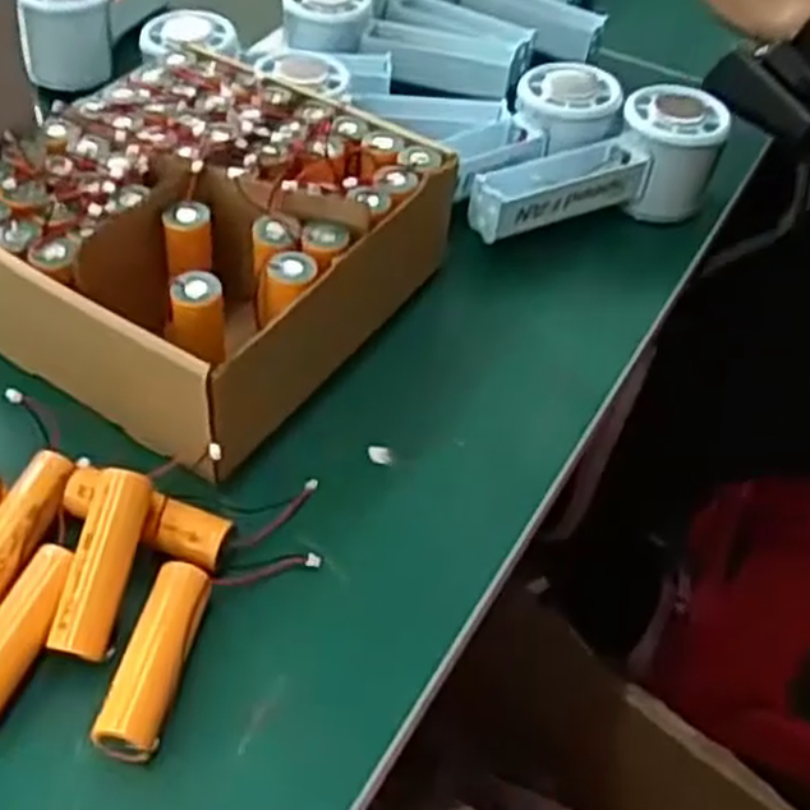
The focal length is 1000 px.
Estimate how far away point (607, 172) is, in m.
0.535
